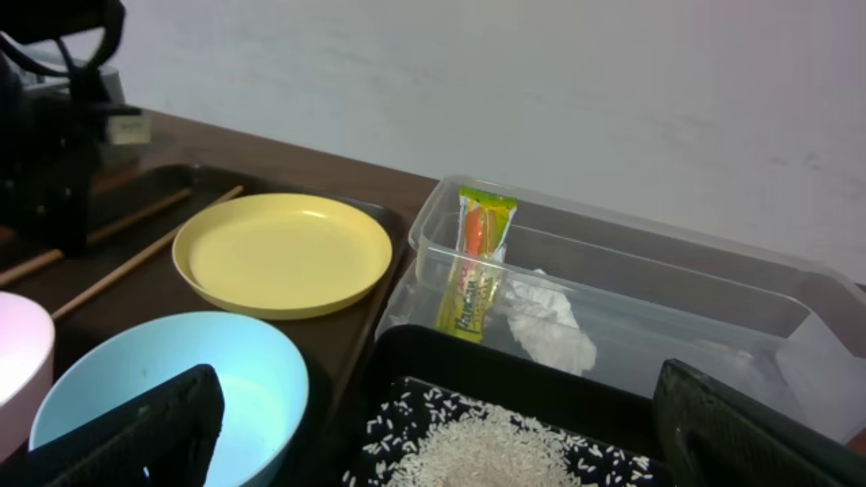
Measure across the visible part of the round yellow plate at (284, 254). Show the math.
Physical span ≈ 18.1 cm
Edge pixels: (173, 256), (391, 256)
Span in the image = 391 - 173 = 218 px
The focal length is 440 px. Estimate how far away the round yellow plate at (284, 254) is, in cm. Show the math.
Distance from the camera = focal length * physical span / span in the image = 440 * 18.1 / 218 = 36.5 cm
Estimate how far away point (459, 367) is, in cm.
29.4
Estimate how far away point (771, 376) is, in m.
0.351
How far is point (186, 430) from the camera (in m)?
0.083
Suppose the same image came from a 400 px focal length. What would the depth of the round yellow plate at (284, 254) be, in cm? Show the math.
Distance from the camera = focal length * physical span / span in the image = 400 * 18.1 / 218 = 33.2 cm
